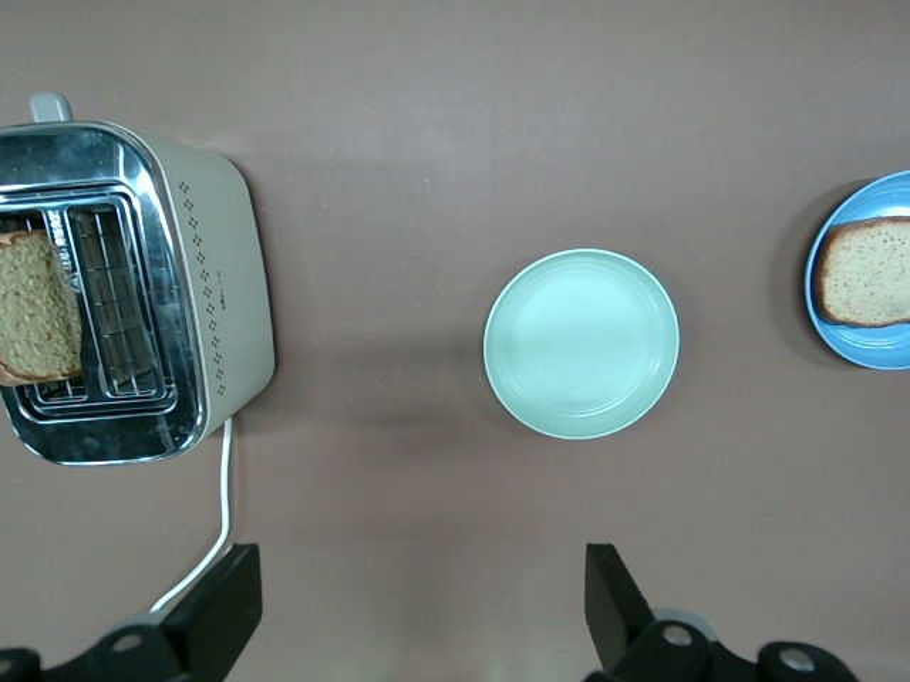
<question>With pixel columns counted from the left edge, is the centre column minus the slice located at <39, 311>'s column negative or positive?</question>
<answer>positive</answer>
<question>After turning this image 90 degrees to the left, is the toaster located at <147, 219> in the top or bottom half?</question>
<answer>bottom</answer>
